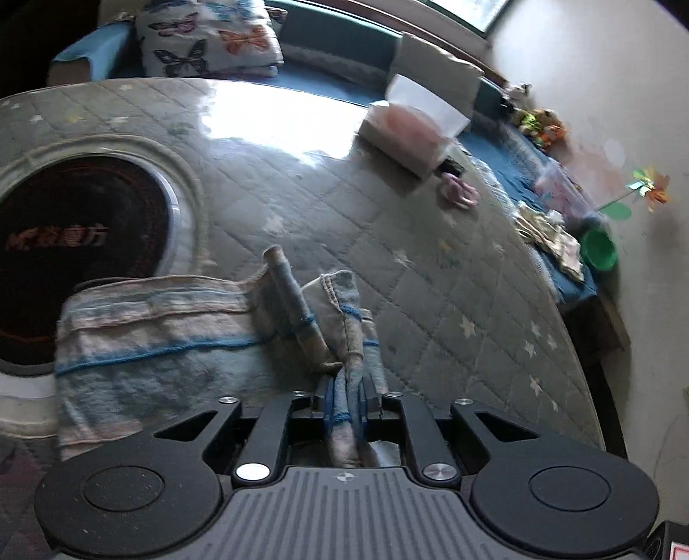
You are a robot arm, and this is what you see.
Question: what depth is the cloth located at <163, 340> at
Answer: 6.0 inches

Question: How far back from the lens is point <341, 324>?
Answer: 7.0 inches

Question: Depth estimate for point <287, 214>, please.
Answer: 11.4 inches

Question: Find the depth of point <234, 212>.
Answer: 10.5 inches

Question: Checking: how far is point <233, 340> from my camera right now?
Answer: 6.8 inches

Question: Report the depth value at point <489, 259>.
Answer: 15.3 inches

